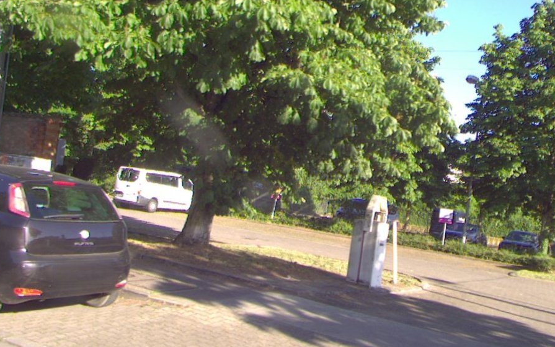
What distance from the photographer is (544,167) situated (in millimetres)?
24487

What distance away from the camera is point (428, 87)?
1130 cm

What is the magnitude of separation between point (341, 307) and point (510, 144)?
18693 mm

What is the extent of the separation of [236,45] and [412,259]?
52.0 feet

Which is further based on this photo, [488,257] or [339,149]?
[488,257]

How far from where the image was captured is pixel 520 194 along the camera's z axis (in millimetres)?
26529

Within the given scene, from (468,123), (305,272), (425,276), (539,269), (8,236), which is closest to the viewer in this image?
(8,236)

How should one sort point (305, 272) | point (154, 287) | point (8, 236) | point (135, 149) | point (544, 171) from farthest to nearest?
point (135, 149), point (544, 171), point (305, 272), point (154, 287), point (8, 236)

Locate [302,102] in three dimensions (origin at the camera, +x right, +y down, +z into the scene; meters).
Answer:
(0.40, -1.03, 9.28)

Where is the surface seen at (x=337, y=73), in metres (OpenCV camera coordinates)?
(1.00, -1.57, 9.97)

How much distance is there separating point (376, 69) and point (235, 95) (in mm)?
2660

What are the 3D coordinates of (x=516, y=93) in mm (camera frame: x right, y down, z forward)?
(10602, -3392, 26444)

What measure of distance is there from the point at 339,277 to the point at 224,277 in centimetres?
276

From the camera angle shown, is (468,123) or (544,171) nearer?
(544,171)

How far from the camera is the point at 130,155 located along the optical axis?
44.8m

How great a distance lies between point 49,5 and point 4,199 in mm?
3820

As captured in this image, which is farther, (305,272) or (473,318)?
(305,272)

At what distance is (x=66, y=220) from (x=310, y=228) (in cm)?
2456

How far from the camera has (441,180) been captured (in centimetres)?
2765

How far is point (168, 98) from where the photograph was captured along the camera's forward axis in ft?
48.3

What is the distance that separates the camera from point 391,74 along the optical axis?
11.3 meters

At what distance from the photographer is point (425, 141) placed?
1062 cm

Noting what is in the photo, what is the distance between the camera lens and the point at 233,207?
11.2 meters
